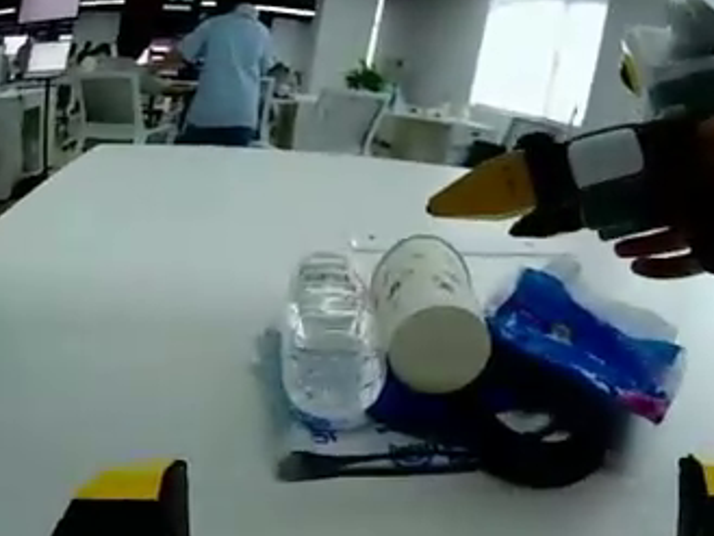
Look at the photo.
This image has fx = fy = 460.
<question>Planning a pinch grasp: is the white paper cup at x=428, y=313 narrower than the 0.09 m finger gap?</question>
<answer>yes</answer>
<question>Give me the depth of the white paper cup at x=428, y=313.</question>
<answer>roughly 22.2 cm</answer>
